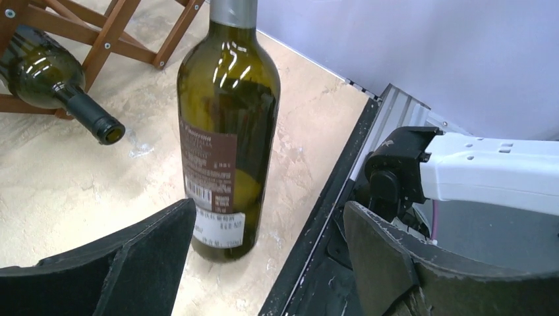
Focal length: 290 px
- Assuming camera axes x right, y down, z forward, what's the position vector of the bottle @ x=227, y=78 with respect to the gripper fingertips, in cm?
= (-2.7, -7.5, 2.9)
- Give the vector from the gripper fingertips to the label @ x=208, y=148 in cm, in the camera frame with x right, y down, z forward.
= (-4.5, -3.2, 5.1)
